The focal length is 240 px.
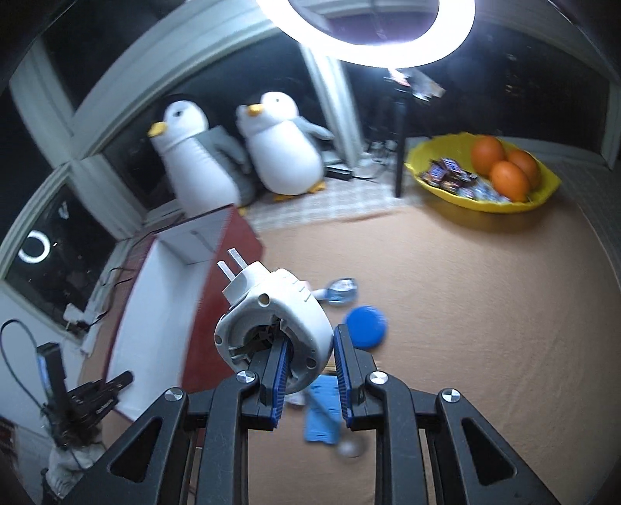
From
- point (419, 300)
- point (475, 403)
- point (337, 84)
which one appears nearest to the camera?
point (475, 403)

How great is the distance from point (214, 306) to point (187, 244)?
0.20 metres

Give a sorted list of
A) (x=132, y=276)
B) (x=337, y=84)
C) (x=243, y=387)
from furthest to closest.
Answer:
(x=132, y=276) → (x=337, y=84) → (x=243, y=387)

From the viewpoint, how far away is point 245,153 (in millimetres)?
414

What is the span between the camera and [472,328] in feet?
0.75

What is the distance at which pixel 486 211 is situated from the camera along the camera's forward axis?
30.5 centimetres

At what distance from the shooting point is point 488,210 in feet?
0.90

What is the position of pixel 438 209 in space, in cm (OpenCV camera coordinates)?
(20.3, -9.7, 33.8)

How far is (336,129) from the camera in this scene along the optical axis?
407mm

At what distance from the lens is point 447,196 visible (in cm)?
29.1

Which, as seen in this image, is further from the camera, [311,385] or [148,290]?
[148,290]

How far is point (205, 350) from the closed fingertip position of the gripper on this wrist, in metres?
0.16

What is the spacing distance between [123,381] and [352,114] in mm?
600

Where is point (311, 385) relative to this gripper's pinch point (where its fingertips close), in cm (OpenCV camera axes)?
(-0.1, 9.2, 11.7)

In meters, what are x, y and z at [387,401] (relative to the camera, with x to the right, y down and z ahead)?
(0.024, 0.042, 0.066)

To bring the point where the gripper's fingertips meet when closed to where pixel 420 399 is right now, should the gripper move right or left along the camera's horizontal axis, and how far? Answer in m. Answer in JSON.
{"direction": "right", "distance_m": 0.037}

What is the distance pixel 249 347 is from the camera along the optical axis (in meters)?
0.12

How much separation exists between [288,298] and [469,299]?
0.819ft

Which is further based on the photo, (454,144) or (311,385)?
(454,144)

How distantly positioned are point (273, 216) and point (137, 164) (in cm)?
49.2

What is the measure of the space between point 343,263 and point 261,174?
23.8 centimetres

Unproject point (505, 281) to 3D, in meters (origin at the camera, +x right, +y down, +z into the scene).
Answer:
(0.255, 0.015, 0.240)

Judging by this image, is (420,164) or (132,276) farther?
(132,276)

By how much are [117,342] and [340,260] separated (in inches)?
14.43

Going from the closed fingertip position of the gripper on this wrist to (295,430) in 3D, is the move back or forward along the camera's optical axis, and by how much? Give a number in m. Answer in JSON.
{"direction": "forward", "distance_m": 0.098}

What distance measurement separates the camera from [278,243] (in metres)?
0.40

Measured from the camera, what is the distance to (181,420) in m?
0.06
